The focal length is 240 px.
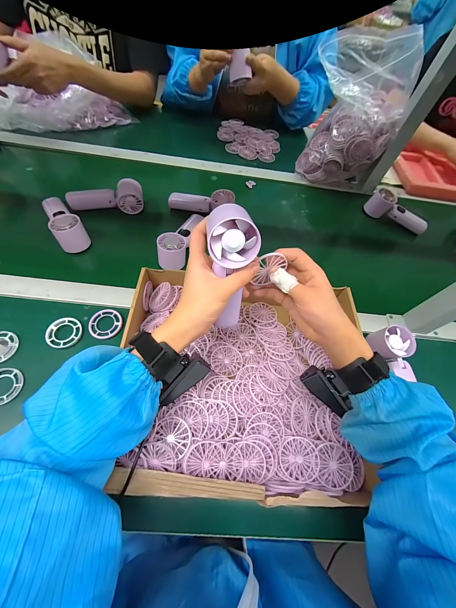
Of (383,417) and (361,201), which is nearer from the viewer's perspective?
(383,417)

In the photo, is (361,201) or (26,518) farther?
(361,201)

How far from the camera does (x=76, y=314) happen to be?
42.6cm

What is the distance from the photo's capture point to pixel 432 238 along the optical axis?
0.729 m

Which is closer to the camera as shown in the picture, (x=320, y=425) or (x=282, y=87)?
(x=320, y=425)

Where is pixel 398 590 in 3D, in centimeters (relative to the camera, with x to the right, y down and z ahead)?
(14.6, 24.6, 20.9)

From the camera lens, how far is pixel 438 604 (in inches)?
7.17

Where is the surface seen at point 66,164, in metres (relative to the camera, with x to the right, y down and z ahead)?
(-0.541, -0.467, 0.812)

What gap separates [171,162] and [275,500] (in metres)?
0.763

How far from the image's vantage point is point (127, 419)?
22.8cm

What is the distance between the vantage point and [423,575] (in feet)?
0.668

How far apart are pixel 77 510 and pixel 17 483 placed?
52 mm

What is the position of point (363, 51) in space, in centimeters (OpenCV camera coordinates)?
(31.6, -58.9, 56.8)

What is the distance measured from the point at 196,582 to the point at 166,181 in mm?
1027

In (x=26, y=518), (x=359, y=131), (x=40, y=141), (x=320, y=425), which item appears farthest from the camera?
(x=40, y=141)

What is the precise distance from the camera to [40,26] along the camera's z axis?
0.705m

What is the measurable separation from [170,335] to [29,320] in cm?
30.6

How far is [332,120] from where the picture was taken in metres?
0.618

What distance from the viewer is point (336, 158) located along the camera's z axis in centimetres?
61.7

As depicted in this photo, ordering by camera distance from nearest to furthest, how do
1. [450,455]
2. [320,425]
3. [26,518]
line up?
[26,518] → [450,455] → [320,425]

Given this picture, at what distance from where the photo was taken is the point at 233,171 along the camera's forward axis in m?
0.685

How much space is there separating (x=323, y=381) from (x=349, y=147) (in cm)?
58.4

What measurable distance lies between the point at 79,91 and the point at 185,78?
0.301 meters
